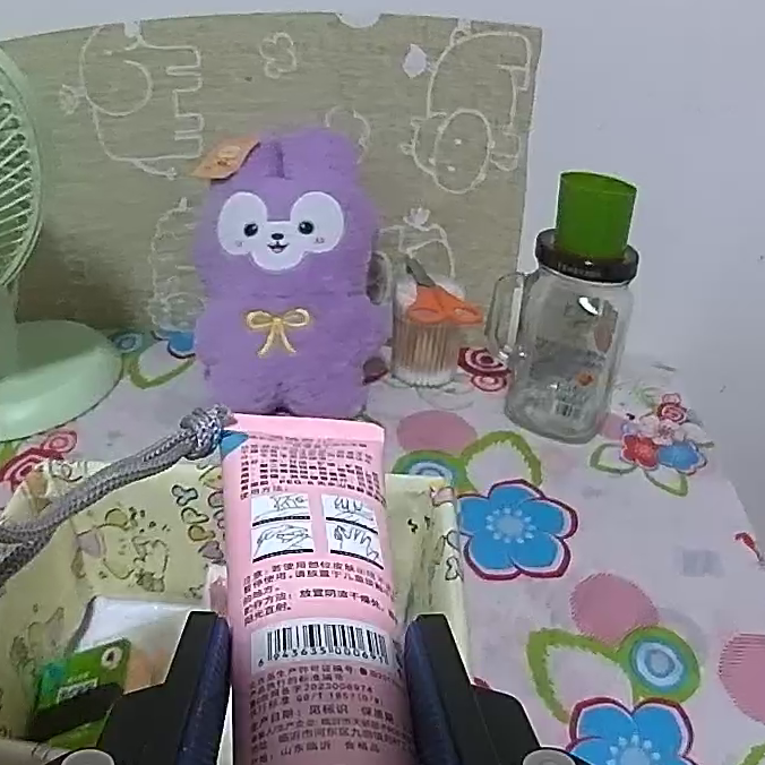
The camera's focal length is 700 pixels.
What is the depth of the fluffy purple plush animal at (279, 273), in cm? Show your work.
True span ≈ 12.9 cm
Edge pixels: (197, 274), (371, 272)
Span in pixels = √((371 - 197)² + (274 - 272)²) = 174 px
Distance = focal length × true span / span in pixels = 700 × 12.9 / 174 = 51.9 cm
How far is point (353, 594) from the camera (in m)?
0.12
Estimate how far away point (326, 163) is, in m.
0.49
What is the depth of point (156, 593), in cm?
35.2
